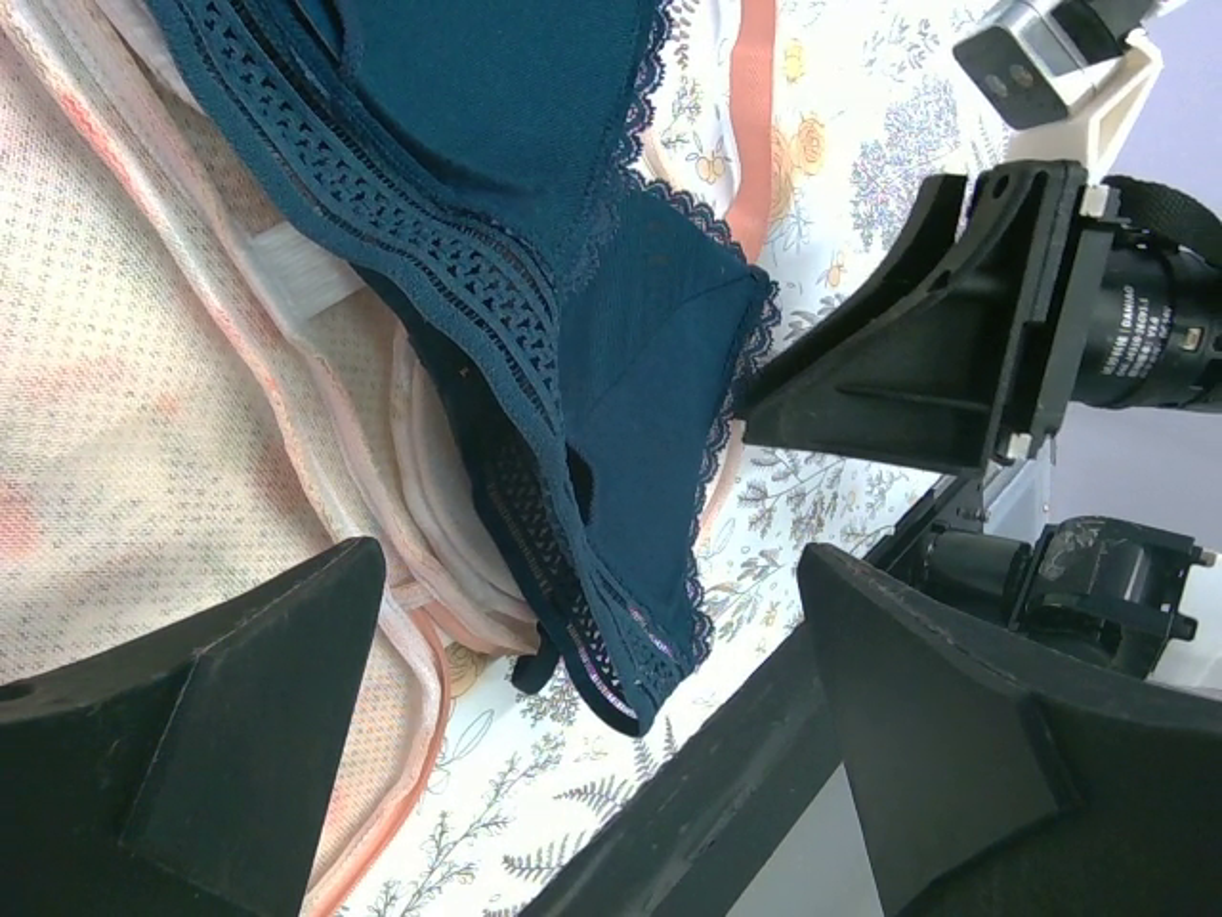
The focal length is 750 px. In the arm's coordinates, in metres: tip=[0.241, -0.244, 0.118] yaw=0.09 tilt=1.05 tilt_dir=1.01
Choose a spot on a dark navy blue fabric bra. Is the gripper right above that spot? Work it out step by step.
Dark navy blue fabric bra: pixel (447, 144)
Going straight down, the gripper lands at: (377, 506)
Gap right in the image ≈ -0.004 m
Gap up in the image ≈ 0.087 m
Image right, in the arm's axes = (cos(yaw), sin(yaw)) = (cos(0.09), sin(0.09)) = (0.996, 0.090)
Image up, in the arm's axes = (-sin(yaw), cos(yaw)) = (-0.090, 0.996)
Move = gap right * image right + gap up * image up = -0.004 * (0.996, 0.090) + 0.087 * (-0.090, 0.996) = (-0.012, 0.086) m
Target = tip + move = (0.241, -0.244) + (-0.012, 0.086) = (0.229, -0.158) m
Length of the move = sqrt((-0.012)^2 + 0.086^2) = 0.087 m
Lined up (within 0.02 m)? 0.087 >= 0.02, so no
